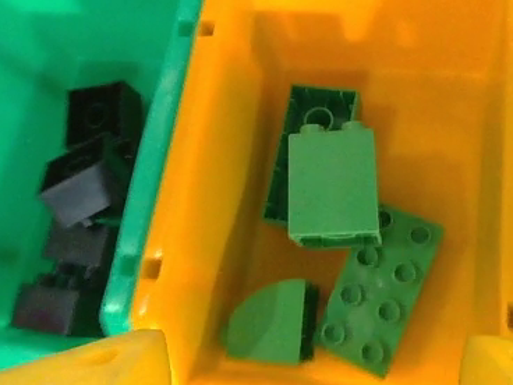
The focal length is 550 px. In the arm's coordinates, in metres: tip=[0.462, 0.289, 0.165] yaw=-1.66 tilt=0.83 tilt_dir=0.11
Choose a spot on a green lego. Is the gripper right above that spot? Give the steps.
Green lego: at (370, 308)
Spot straight below the gripper: (385, 364)
Gap right in the picture ≈ -0.005 m
Gap up in the picture ≈ 0.020 m
Picture right, in the arm's axes = (cos(yaw), sin(yaw)) = (cos(-1.66), sin(-1.66)) = (-0.089, -0.996)
Picture up, in the arm's axes = (-sin(yaw), cos(yaw)) = (0.996, -0.089)
Move = gap right · picture right + gap up · picture up = -0.005 · (-0.089, -0.996) + 0.020 · (0.996, -0.089) = (0.020, 0.003) m
New position = tip + move = (0.462, 0.289) + (0.020, 0.003) = (0.482, 0.292) m
Distance to move = √(0.020² + 0.003²) = 0.02022 m
Lined up (within 0.02 m)? 0.02022 ≥ 0.02, so no
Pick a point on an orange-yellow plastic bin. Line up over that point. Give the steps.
Orange-yellow plastic bin: at (431, 34)
Spot straight below the gripper: (385, 364)
Gap right in the picture ≈ 0.027 m
Gap up in the picture ≈ 0.129 m
Picture right, in the arm's axes = (cos(yaw), sin(yaw)) = (cos(-1.66), sin(-1.66)) = (-0.089, -0.996)
Picture up, in the arm's axes = (-sin(yaw), cos(yaw)) = (0.996, -0.089)
Move = gap right · picture right + gap up · picture up = 0.027 · (-0.089, -0.996) + 0.129 · (0.996, -0.089) = (0.126, -0.038) m
New position = tip + move = (0.462, 0.289) + (0.126, -0.038) = (0.588, 0.251) m
Distance to move = √(0.126² + (-0.038)²) = 0.132 m
Lined up before the move (within 0.02 m)? 0.132 ≥ 0.02, so no
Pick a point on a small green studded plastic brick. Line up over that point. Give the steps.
Small green studded plastic brick: at (332, 169)
Spot straight below the gripper: (385, 364)
Gap right in the picture ≈ -0.012 m
Gap up in the picture ≈ 0.065 m
Picture right, in the arm's axes = (cos(yaw), sin(yaw)) = (cos(-1.66), sin(-1.66)) = (-0.089, -0.996)
Picture up, in the arm's axes = (-sin(yaw), cos(yaw)) = (0.996, -0.089)
Move = gap right · picture right + gap up · picture up = -0.012 · (-0.089, -0.996) + 0.065 · (0.996, -0.089) = (0.066, 0.006) m
New position = tip + move = (0.462, 0.289) + (0.066, 0.006) = (0.528, 0.295) m
Distance to move = √(0.066² + 0.006²) = 0.066 m
Lined up before the move (within 0.02 m)? 0.066 ≥ 0.02, so no
